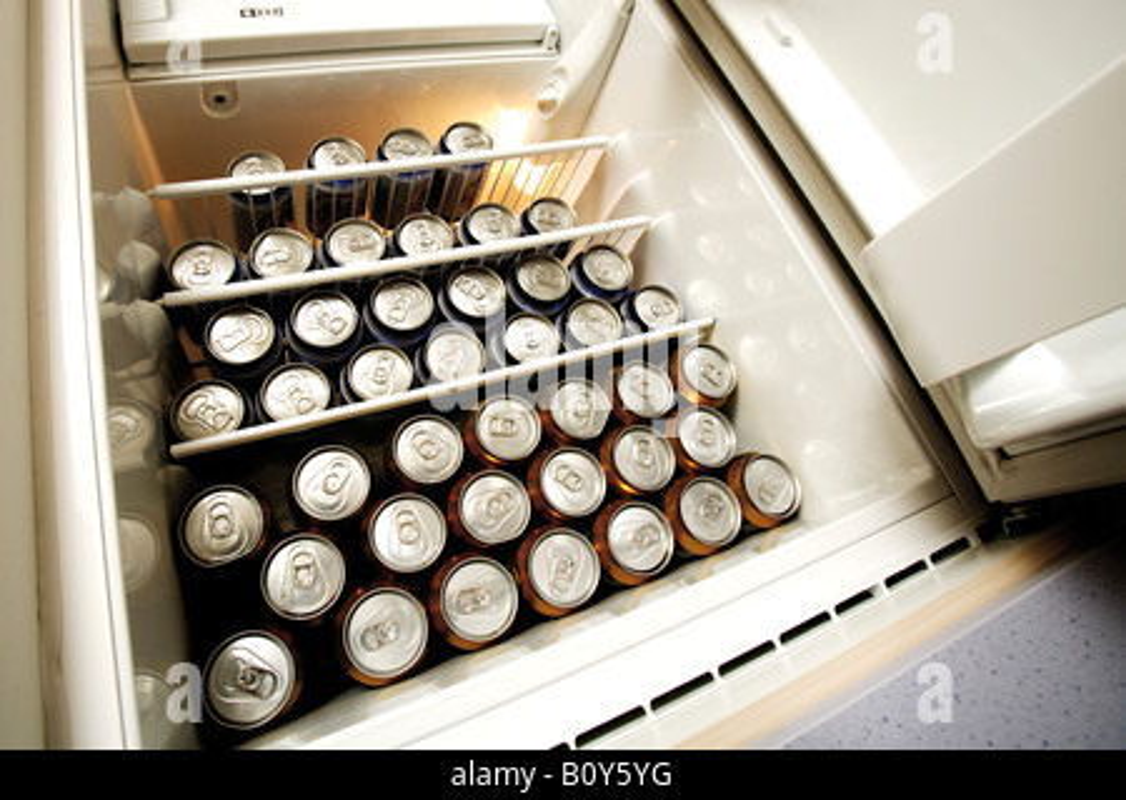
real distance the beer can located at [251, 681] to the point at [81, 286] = 22.5 cm
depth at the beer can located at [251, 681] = 38.9 cm
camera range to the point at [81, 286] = 30.7 cm
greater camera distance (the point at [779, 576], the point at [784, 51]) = The point at [784, 51]
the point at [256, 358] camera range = 46.8 cm
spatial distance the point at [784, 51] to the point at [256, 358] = 40.9 cm
